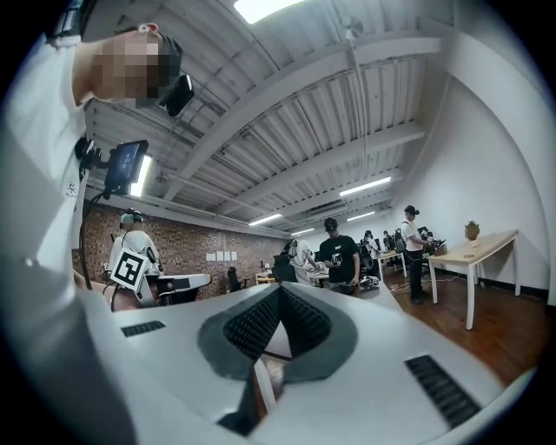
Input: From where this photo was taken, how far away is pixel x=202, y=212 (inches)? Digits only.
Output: 126.1
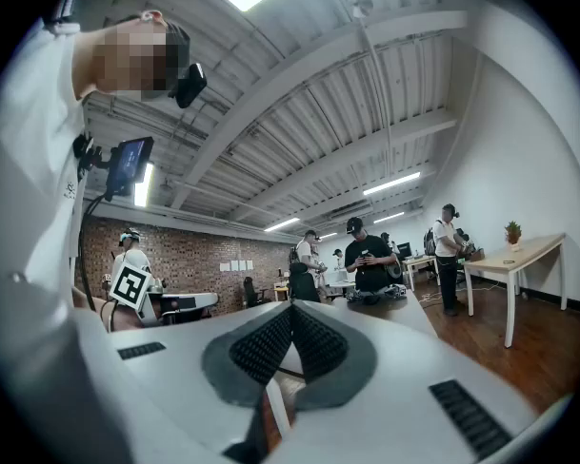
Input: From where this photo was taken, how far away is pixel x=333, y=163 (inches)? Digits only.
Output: 87.5
